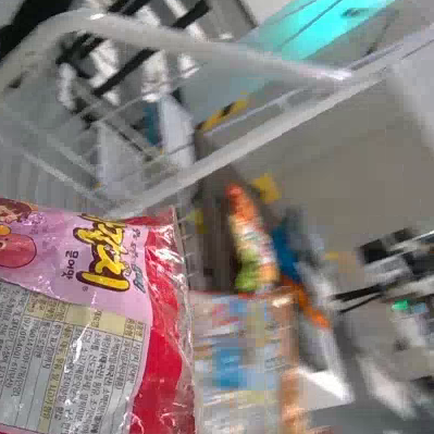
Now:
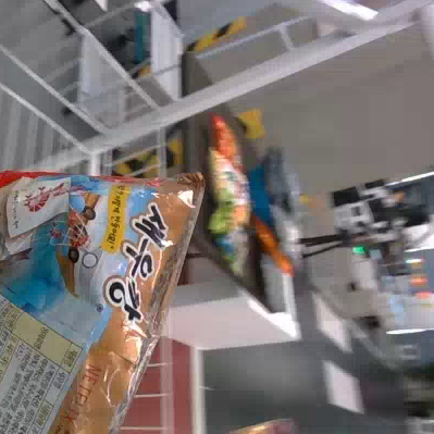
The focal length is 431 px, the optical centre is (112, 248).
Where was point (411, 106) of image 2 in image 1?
[419, 156]
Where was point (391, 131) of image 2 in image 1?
[404, 181]
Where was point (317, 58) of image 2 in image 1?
[308, 114]
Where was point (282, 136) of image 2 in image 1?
[297, 198]
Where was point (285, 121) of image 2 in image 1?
[298, 183]
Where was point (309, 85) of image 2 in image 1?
[316, 148]
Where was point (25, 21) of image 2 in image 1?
[46, 121]
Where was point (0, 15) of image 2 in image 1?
[24, 118]
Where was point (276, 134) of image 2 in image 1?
[292, 196]
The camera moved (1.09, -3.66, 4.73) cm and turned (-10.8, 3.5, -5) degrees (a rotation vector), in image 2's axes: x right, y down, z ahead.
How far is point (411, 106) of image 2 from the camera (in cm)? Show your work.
Same point in image 1: (419, 156)
Lens distortion: too large to triangulate
Depth ≈ 185.1 cm
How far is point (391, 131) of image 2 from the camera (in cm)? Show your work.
Same point in image 1: (404, 181)
Lens distortion: small
Corrected for the turn = (404, 181) rotated by (10.8, -3.5, 5) degrees = (386, 124)
Parallax in y = 124 − 131 = -7 px, too small to triangulate
Depth ≈ 198.4 cm
